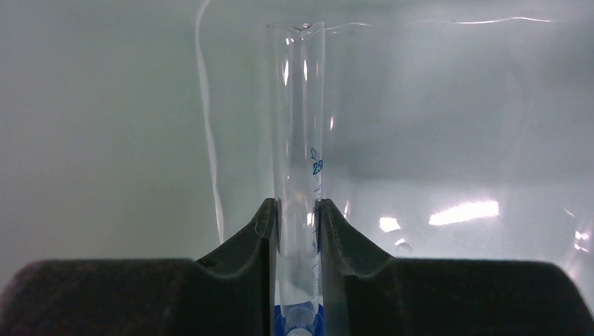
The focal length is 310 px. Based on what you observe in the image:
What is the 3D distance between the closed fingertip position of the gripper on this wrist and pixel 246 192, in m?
0.06

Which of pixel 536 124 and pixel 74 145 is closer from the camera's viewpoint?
pixel 536 124

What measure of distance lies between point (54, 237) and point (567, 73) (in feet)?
1.26

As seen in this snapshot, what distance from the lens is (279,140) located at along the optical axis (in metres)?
0.17

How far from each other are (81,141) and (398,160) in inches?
8.88

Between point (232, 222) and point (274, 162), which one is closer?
point (274, 162)

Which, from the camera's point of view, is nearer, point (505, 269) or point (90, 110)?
point (505, 269)

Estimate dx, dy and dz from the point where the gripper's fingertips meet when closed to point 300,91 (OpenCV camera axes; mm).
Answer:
(0, -57, 6)

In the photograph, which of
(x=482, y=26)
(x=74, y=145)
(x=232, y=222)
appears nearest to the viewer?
(x=482, y=26)

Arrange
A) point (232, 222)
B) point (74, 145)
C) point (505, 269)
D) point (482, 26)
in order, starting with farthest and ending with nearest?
point (74, 145)
point (232, 222)
point (482, 26)
point (505, 269)

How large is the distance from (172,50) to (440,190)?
0.17 m

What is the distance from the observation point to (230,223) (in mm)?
207

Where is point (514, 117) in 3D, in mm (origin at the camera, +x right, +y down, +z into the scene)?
(92, -24, 131)

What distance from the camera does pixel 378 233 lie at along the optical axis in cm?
17.2

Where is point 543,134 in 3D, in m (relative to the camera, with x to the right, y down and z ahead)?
(0.104, -0.017, 0.130)

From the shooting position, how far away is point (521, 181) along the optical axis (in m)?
0.14

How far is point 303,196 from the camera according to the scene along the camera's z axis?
6.78 inches

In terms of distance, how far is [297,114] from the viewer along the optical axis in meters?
0.16

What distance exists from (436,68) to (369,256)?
3.84 inches

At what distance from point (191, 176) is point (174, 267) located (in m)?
0.18

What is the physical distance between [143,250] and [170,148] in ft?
0.33

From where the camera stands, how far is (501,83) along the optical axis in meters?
0.13

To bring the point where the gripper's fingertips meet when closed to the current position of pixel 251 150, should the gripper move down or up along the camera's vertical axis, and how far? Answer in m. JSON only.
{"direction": "up", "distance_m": 0.028}

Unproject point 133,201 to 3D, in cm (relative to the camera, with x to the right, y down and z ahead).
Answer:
(-12.9, 2.2, 23.0)

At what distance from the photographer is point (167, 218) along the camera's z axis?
22.4 centimetres

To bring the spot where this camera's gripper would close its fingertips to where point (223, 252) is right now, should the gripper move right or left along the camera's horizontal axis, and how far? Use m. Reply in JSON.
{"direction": "left", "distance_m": 0.020}

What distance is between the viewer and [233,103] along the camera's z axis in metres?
0.17
